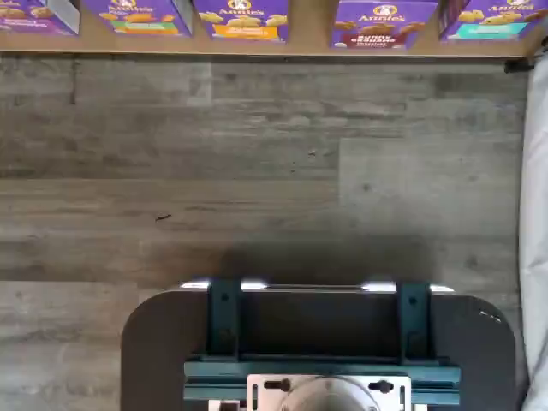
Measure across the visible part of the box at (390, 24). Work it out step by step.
Real span ≈ 13.9 cm
Opposite edges: (335, 24), (425, 24)
Span in pixels = 425 - 335 = 90 px
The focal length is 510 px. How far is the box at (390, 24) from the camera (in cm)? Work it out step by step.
Distance from the camera = focal length * real span / span in pixels = 510 * 13.9 / 90 = 78.8 cm
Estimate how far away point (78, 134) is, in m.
1.011
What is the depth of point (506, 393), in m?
0.654
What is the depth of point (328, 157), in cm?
99.7
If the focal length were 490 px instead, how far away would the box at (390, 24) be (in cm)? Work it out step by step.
Distance from the camera = focal length * real span / span in pixels = 490 * 13.9 / 90 = 75.7 cm
